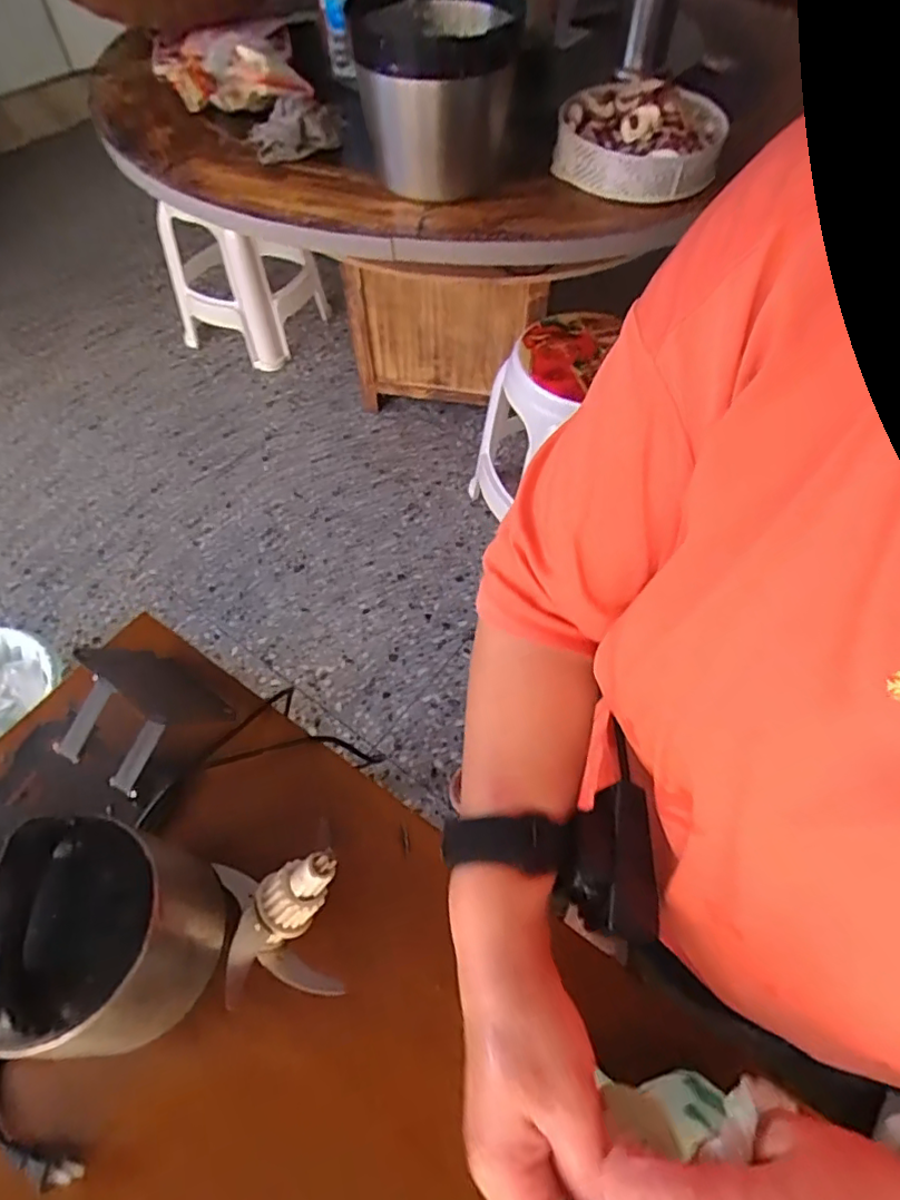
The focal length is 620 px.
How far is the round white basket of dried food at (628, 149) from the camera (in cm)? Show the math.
Edges: (555, 142), (726, 141)
True size ≈ 24.3 cm
Apparent size = √((726 − 555)² + (142 − 141)²) = 171 px
Depth = focal length × true size ÷ apparent size = 620 × 24.3 ÷ 171 = 88.1 cm
